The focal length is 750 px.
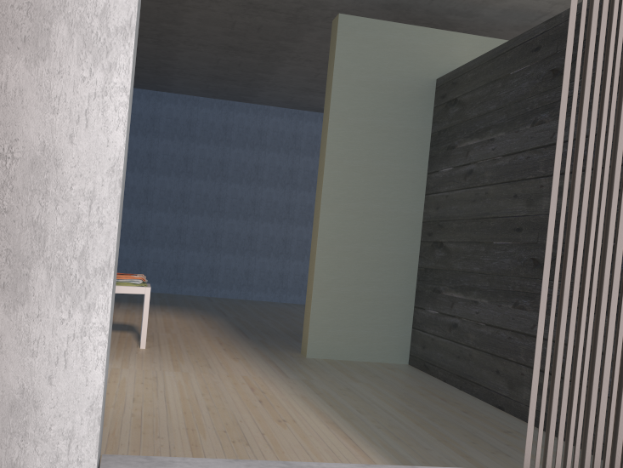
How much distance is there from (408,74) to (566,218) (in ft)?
7.43

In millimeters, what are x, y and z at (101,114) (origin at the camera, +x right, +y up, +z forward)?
(-434, 247, 1562)

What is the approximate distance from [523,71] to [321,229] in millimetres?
1839

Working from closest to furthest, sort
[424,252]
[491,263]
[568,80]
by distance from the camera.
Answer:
1. [568,80]
2. [491,263]
3. [424,252]

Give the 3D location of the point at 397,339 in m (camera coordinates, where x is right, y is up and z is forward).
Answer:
(0.64, -0.79, 5.64)

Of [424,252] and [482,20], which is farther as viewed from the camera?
[482,20]

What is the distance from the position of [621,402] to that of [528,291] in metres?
2.00

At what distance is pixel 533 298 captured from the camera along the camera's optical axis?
3979mm

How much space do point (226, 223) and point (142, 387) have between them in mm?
6860

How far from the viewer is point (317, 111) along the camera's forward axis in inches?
426

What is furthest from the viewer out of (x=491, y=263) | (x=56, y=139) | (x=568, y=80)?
(x=491, y=263)

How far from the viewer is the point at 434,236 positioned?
17.8 feet

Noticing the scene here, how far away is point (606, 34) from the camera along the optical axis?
3598 millimetres

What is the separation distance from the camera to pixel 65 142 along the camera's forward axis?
1.55 m

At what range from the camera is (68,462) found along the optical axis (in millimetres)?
1544

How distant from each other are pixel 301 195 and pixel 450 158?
224 inches

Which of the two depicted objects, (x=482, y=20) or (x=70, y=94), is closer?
(x=70, y=94)

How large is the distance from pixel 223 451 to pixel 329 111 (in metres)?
3.26

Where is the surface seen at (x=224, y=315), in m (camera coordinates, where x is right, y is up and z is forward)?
(-0.94, -0.88, 8.11)

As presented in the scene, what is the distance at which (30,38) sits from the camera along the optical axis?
1.53 meters

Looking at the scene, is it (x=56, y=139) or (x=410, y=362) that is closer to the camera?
(x=56, y=139)

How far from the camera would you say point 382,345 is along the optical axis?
5617 millimetres

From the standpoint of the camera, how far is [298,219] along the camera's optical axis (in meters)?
10.8
